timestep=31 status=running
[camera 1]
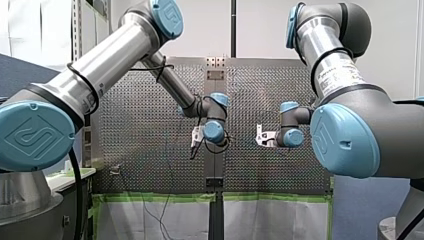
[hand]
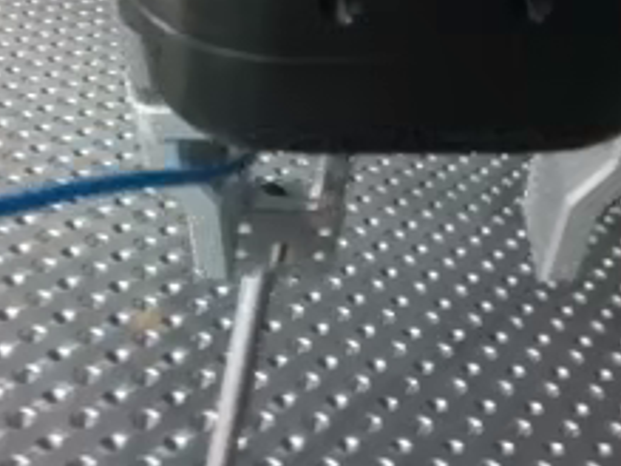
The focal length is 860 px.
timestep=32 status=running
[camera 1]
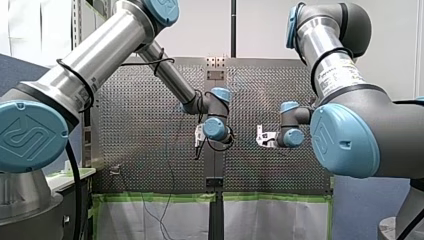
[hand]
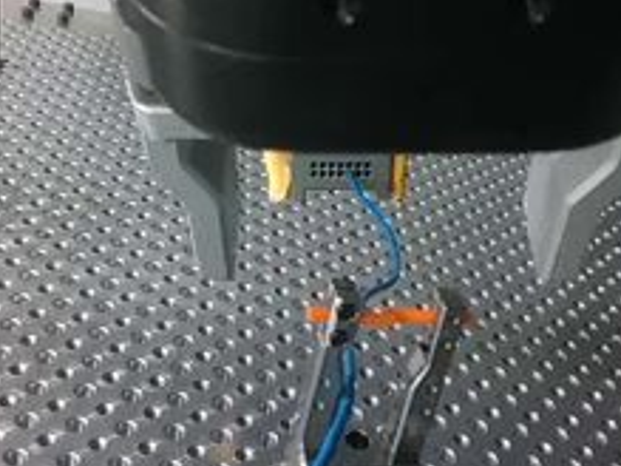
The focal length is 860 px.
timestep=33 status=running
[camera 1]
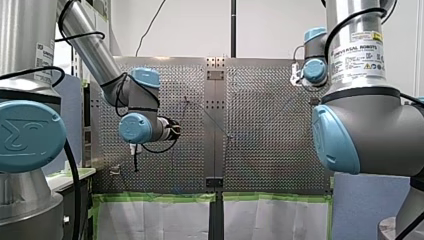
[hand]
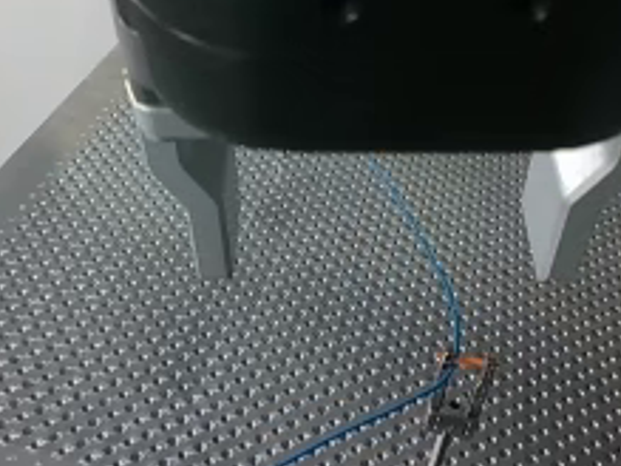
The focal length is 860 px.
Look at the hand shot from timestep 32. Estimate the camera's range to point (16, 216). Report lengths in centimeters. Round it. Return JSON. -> {"estimate_cm": 48}
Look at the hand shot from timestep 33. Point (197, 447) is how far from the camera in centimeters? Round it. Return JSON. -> {"estimate_cm": 63}
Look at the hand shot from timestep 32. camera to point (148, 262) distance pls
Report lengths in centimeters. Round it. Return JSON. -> {"estimate_cm": 47}
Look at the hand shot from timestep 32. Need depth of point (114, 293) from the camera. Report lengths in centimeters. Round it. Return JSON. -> {"estimate_cm": 44}
